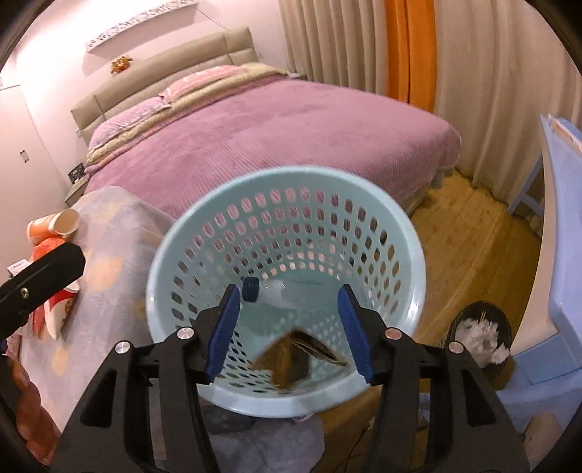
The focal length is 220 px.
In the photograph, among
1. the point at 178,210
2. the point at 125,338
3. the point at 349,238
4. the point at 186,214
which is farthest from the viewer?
the point at 178,210

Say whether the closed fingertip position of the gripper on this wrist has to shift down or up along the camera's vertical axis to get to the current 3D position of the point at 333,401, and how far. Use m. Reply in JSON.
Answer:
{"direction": "down", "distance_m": 0.065}

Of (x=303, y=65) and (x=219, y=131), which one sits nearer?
(x=219, y=131)

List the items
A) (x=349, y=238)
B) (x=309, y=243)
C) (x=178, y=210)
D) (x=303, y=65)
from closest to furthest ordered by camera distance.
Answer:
(x=349, y=238), (x=309, y=243), (x=178, y=210), (x=303, y=65)

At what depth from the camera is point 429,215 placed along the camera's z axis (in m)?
1.047

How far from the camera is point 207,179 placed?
2.048 feet

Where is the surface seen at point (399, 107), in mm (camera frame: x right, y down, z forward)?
(517, -614, 837)

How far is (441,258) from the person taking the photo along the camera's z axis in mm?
880

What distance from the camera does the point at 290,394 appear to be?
0.404ft

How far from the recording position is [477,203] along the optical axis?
1.046 meters

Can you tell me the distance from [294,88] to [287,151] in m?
0.910

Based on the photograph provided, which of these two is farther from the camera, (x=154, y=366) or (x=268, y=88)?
(x=268, y=88)

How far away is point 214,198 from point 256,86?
1.612 metres

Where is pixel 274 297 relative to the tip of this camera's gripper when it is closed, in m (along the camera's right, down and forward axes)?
(-0.027, 0.058, 0.212)

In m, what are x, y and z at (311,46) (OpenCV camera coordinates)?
(0.206, -1.852, 1.588)

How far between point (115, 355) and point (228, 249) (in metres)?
0.261

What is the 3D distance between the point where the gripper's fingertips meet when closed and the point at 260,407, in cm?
7.7

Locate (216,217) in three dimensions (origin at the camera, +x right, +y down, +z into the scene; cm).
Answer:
(-9.7, -2.5, 28.0)

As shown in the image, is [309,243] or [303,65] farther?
[303,65]

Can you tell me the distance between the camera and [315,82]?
1.898 metres

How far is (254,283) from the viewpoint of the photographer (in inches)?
13.33

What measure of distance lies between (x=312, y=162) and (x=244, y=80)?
1318 millimetres

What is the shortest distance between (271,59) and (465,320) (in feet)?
9.109

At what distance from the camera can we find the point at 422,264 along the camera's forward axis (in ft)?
0.532

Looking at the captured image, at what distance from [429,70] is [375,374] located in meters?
1.699

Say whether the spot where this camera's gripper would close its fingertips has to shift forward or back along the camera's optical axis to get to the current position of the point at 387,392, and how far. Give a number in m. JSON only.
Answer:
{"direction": "back", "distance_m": 0.081}

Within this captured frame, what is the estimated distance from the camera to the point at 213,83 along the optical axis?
1.315m
